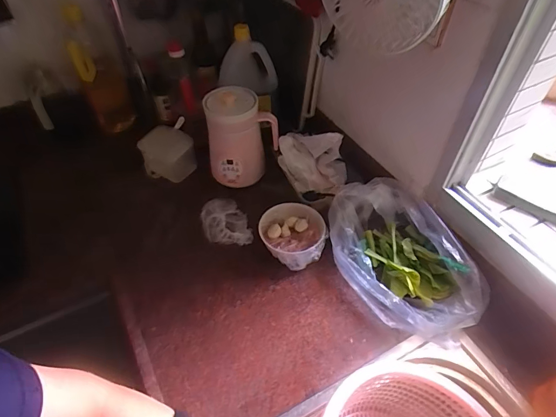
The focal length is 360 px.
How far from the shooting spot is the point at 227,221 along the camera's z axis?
0.75 meters

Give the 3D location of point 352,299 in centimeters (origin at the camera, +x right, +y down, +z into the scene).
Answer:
(13.4, 16.3, 64.5)

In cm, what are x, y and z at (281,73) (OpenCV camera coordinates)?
(0.7, -30.3, 83.8)

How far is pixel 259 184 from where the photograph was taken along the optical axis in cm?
82.5

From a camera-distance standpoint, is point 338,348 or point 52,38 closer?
point 338,348

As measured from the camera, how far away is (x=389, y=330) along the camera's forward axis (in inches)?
23.75

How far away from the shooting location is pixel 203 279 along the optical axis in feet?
2.19

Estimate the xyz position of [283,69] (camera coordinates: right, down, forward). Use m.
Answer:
(0.013, -0.309, 0.836)

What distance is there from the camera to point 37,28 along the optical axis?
903 mm

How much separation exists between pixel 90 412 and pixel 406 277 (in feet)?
1.62

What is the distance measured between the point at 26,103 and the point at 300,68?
0.64m

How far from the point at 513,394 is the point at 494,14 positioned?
530 mm

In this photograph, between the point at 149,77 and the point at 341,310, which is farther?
the point at 149,77

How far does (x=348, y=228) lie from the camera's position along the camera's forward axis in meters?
0.66

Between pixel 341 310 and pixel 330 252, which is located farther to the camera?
pixel 330 252

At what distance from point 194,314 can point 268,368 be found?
0.16 m

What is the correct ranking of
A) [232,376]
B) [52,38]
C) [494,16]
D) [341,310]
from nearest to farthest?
[494,16]
[232,376]
[341,310]
[52,38]

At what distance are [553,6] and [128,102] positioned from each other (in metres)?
0.86

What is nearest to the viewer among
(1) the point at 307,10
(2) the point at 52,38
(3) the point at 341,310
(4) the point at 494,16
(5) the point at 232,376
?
(4) the point at 494,16

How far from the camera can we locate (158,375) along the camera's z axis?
55.1 cm

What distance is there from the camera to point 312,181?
2.508 feet

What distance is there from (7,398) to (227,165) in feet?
1.90

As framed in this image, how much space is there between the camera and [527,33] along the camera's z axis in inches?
18.54
